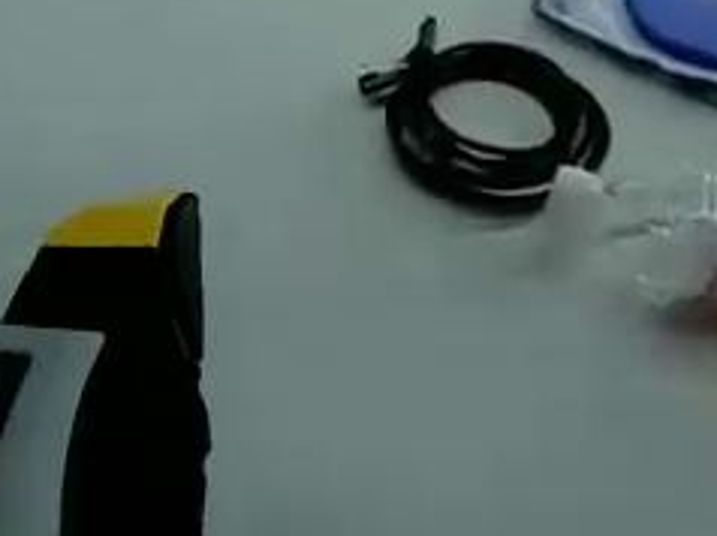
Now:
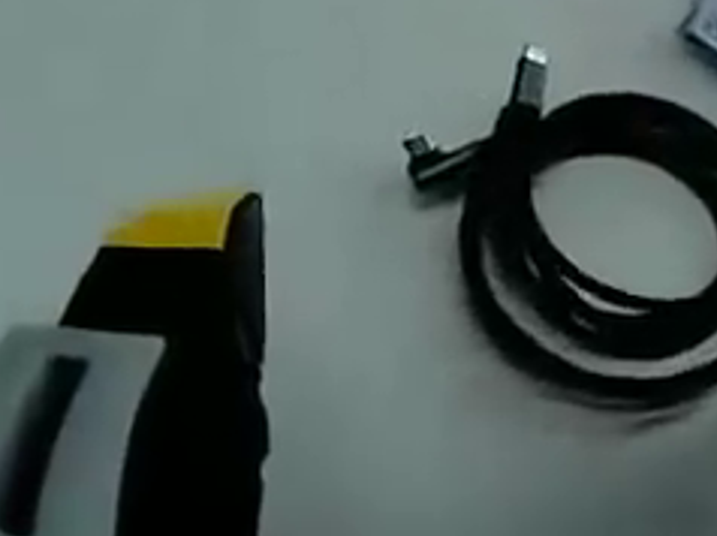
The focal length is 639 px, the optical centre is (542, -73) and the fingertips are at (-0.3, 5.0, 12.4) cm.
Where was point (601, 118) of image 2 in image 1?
[472, 57]
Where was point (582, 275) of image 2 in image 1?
[460, 134]
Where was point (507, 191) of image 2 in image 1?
[415, 93]
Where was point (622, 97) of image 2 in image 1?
[487, 45]
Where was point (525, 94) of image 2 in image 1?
[425, 42]
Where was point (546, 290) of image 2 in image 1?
[439, 144]
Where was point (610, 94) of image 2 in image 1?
[479, 43]
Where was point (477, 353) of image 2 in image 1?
[400, 185]
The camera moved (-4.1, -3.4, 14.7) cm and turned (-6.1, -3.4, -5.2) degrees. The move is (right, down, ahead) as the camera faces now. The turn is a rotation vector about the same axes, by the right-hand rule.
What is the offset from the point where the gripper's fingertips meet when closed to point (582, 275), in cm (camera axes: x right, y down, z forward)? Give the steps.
In image 1: (460, 134)
Lens distortion: too large to triangulate
Depth by eye ~ 16.1 cm
Right of the camera ~ 1.1 cm
Down from the camera ~ 9.8 cm
Offset = (right, down, depth) - fingertips = (1.1, 9.8, 16.1) - (-0.3, 5.0, 12.4) = (1.4, 4.8, 3.7) cm
Would the fingertips close on that exact spot? no
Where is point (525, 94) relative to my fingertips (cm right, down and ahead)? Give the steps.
In image 1: (425, 42)
Lens distortion: small
Corrected for the turn = (425, 42) rotated by (6.1, 3.4, 5.2) degrees = (458, -37)
Parallax in y = -37 - 94 = -131 px
Pixels from centre = -37 - (-73) = 36 px
Depth = (focal length * move down - pixels from centre * move ahead) / parallax = (639 * (-3.4) - 36 * 14.7) / (-131) = (-2172.6 - 529.2) / (-131) = -2701.8 / (-131) = 20.6 cm
Right of the camera = (x - centre x) * depth / focal length = (525 - 542) * 20.6 / 639 = -0.5 cm
Down from the camera = (y - centre y) * depth / focal length = (94 - (-73)) * 20.6 / 639 = 5.4 cm
Offset = (right, down, depth) - fingertips = (-0.5, 5.4, 20.6) - (-0.3, 5.0, 12.4) = (-0.2, 0.4, 8.2) cm
Would the fingertips close on that exact spot? no
